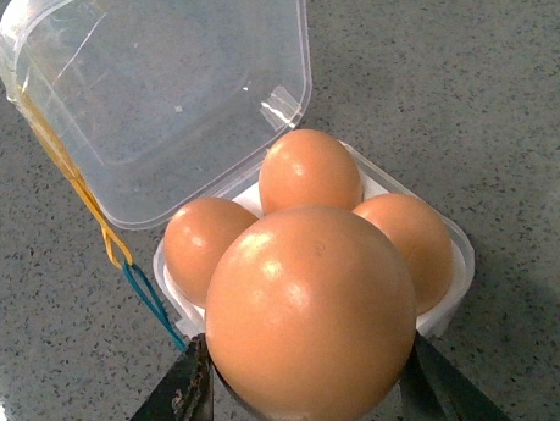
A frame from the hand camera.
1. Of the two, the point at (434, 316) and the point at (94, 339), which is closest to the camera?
the point at (434, 316)
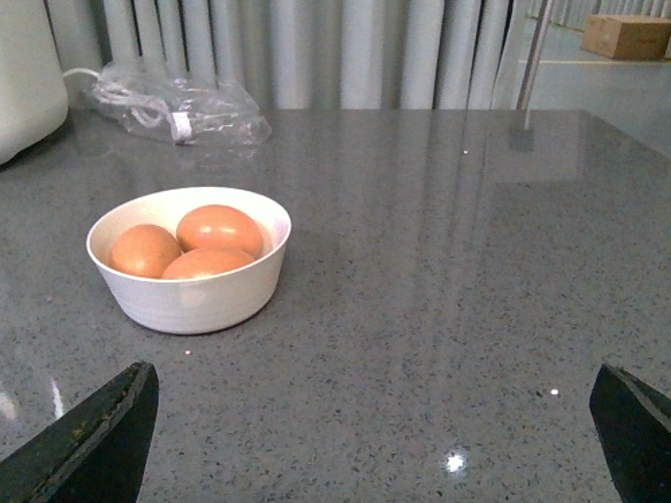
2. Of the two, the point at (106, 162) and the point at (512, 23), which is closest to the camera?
the point at (106, 162)
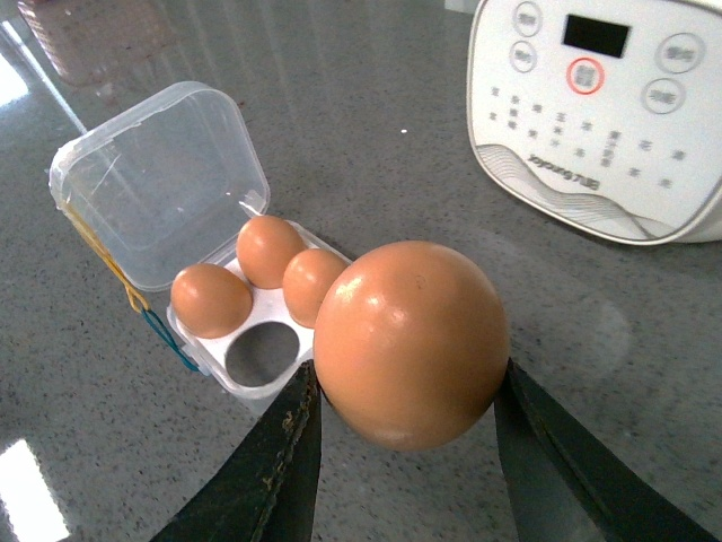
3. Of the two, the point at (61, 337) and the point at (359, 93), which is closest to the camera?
the point at (61, 337)
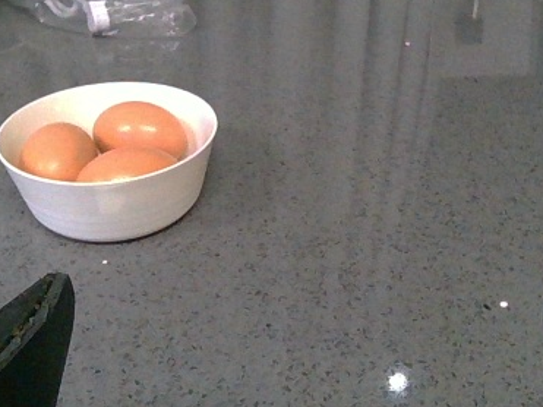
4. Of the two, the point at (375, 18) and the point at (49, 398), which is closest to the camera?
the point at (49, 398)
